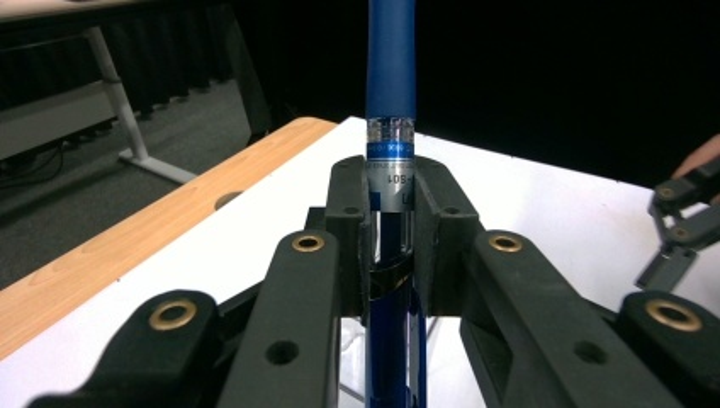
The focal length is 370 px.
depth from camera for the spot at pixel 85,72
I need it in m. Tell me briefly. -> I'd estimate 1.76 metres.
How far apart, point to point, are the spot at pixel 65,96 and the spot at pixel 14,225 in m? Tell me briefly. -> My estimate is 0.52 metres.
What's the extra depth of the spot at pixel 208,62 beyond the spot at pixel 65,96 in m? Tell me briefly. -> Just about 1.06 metres.
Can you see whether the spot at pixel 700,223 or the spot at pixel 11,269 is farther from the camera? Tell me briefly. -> The spot at pixel 11,269 is more distant.
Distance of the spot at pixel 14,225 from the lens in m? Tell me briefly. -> Its depth is about 1.38 metres.
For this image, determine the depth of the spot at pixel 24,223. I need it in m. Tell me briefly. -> Looks like 1.39 metres.
